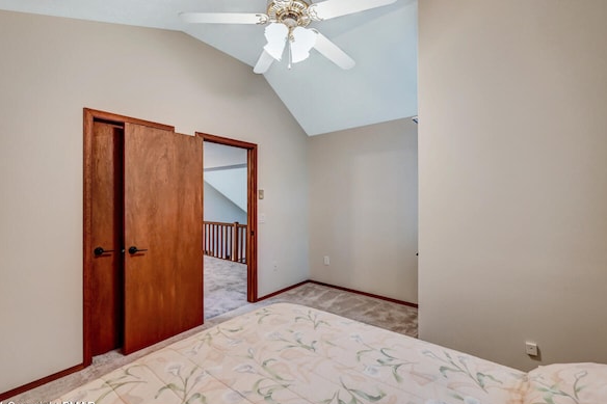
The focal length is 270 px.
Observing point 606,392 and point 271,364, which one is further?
point 271,364

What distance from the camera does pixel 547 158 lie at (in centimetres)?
168

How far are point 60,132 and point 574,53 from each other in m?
3.38

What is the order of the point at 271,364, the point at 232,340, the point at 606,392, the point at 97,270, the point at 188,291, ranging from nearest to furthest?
the point at 606,392
the point at 271,364
the point at 232,340
the point at 97,270
the point at 188,291

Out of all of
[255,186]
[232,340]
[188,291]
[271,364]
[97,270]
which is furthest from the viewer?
[255,186]

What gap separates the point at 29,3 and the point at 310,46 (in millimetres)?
1827

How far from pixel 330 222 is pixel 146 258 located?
2.53 m

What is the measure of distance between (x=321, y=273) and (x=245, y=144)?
7.41 feet

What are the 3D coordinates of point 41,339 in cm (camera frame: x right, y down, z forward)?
(-183, 96, 182)

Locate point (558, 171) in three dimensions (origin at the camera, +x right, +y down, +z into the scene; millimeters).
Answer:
(1522, -179, 1649)

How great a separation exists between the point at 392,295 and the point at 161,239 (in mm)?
2823

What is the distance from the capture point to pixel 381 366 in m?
1.11

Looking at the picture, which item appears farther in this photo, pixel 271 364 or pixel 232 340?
pixel 232 340

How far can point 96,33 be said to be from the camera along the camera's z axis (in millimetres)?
2084

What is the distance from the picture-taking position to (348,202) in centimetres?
392

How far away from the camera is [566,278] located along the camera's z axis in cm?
164

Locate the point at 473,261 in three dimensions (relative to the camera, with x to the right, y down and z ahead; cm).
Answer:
(119, 42, 191)

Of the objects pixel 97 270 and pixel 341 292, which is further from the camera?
pixel 341 292

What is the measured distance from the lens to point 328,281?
412cm

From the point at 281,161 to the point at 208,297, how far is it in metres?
2.10

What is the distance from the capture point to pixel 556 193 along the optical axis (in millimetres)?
1656

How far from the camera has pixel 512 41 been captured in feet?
5.86

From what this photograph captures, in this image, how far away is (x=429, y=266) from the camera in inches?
82.2
